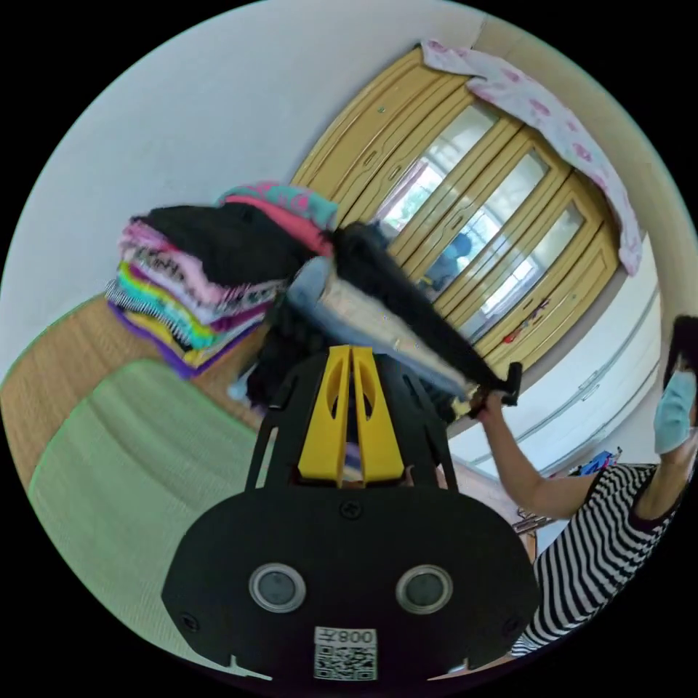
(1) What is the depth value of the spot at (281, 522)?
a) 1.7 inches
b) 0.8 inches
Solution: a)
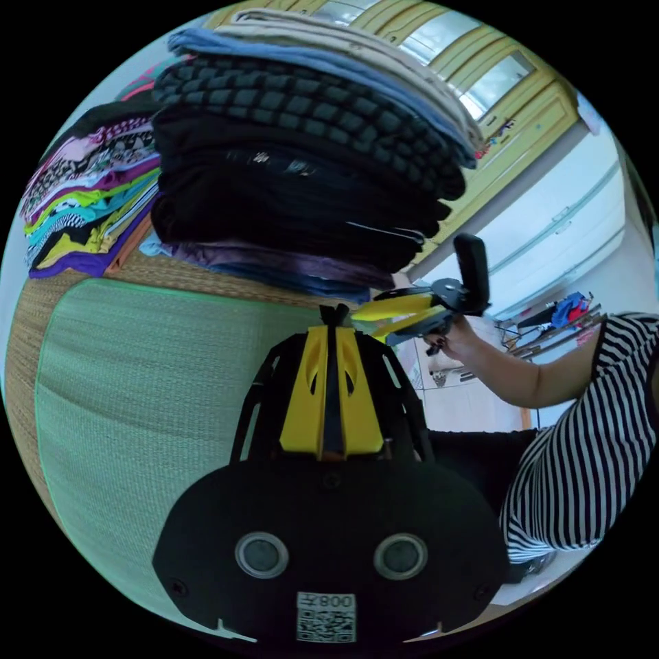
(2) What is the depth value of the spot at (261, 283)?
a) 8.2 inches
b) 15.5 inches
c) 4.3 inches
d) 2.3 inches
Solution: b)
